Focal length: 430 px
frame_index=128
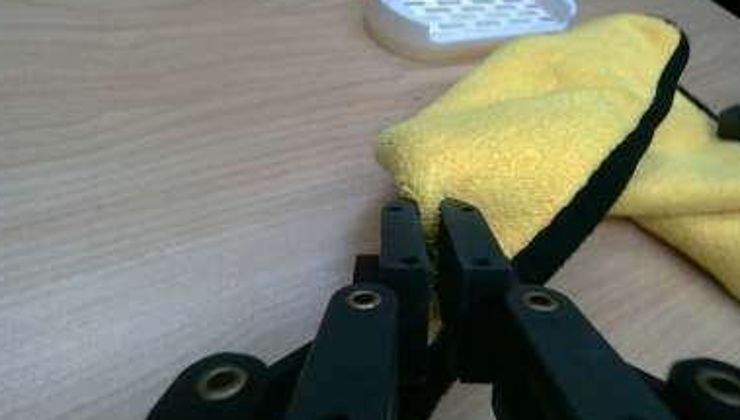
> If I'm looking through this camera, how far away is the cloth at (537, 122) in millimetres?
153
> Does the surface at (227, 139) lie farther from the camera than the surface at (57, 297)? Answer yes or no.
yes
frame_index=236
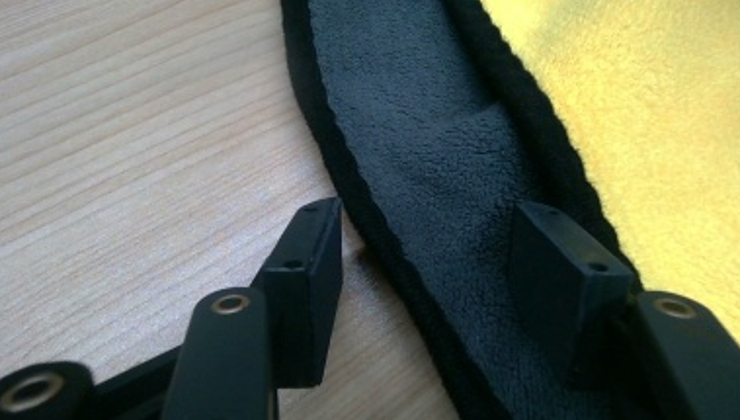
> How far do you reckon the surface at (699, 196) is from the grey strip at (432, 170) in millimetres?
73
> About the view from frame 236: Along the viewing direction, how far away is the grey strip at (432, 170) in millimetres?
108
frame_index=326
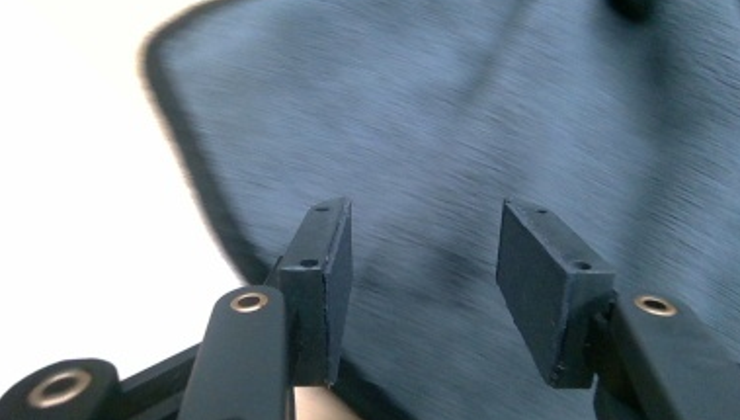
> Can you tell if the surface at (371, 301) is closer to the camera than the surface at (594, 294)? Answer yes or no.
no
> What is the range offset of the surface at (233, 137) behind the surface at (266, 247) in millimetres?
29
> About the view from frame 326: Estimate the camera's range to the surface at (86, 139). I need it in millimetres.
149
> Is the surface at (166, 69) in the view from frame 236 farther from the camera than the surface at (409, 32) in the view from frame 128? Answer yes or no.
no
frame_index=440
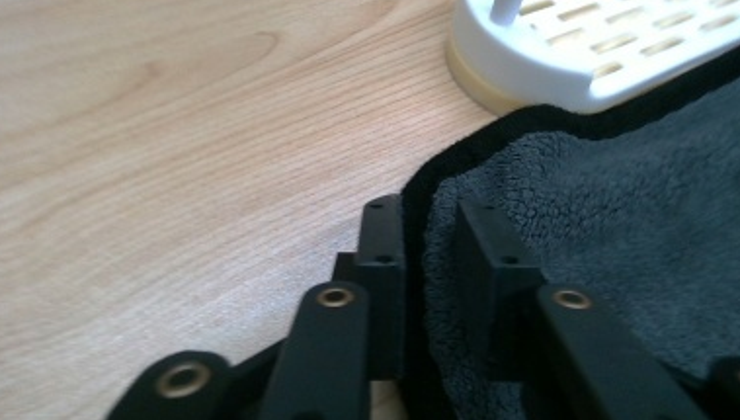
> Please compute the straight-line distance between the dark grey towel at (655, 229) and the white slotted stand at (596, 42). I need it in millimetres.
76
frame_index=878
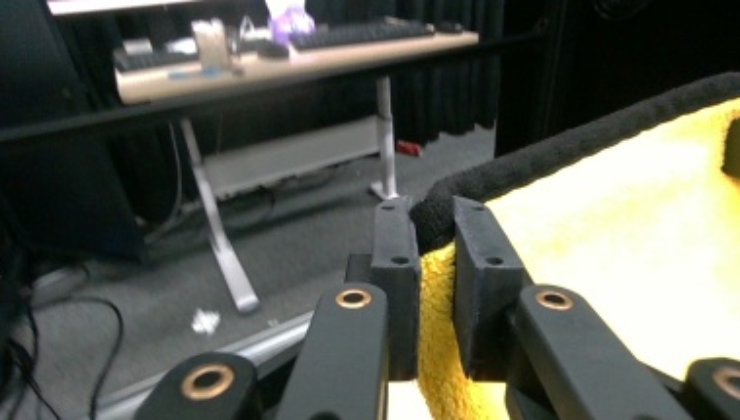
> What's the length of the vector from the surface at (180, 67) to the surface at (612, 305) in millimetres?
1167
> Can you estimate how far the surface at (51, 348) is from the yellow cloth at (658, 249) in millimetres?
1632
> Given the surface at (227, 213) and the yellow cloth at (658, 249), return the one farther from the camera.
surface at (227, 213)
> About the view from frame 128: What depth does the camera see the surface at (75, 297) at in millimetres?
142
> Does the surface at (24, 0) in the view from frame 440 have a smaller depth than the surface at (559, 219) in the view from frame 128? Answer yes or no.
no
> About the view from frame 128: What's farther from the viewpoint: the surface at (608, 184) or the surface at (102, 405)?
surface at (608, 184)
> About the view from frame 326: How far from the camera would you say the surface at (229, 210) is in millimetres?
127
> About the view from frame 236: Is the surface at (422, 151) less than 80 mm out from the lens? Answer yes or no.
no
